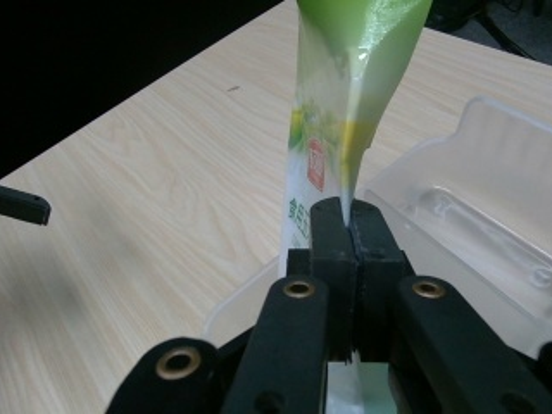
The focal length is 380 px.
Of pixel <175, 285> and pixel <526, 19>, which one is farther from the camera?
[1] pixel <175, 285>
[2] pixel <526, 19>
[2] pixel <526, 19>
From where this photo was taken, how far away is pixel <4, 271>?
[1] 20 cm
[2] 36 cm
[2] 36 cm
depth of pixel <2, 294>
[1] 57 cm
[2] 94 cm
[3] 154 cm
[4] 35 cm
[4] 35 cm
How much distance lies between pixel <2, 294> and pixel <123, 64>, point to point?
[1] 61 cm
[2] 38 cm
[2] 38 cm
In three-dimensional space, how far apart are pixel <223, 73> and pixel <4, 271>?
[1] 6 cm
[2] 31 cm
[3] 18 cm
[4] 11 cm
[2] 31 cm
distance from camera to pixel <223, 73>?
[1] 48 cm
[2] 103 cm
[1] 48 cm
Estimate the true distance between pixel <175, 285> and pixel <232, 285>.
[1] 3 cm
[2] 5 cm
[2] 5 cm
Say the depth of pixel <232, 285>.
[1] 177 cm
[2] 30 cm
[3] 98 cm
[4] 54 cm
[2] 30 cm
